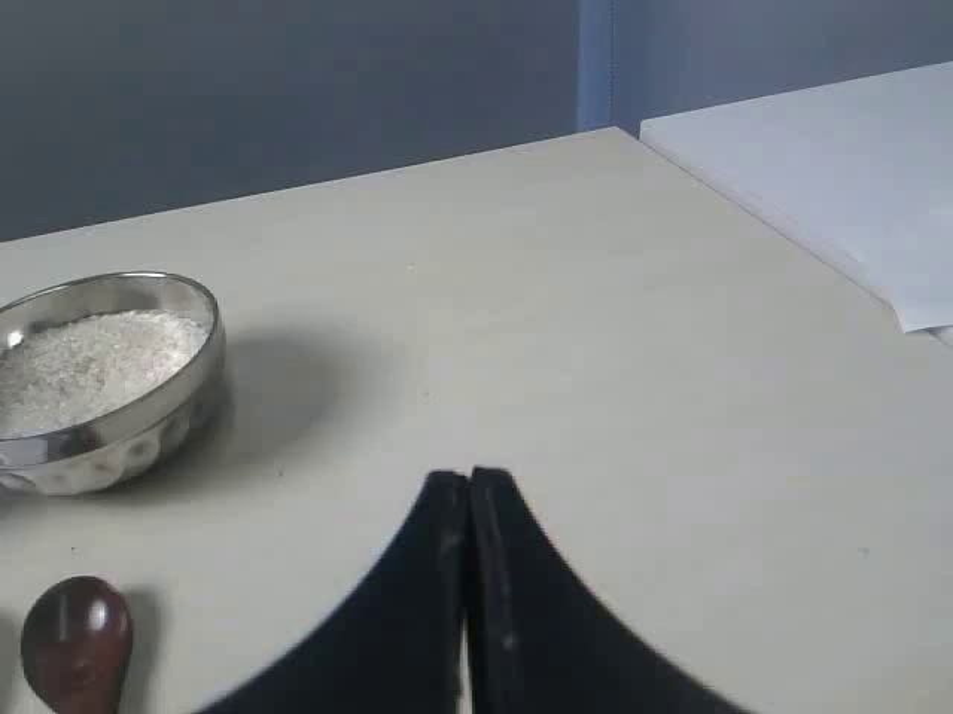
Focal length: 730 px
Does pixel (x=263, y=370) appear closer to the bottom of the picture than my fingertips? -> No
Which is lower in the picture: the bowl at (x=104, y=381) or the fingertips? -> The fingertips
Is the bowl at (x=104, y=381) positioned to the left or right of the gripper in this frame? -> Left
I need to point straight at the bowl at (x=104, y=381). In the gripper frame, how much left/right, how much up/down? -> Left 19.3 centimeters; down 9.3 centimeters
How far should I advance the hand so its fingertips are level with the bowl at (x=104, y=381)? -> 25.9 centimeters
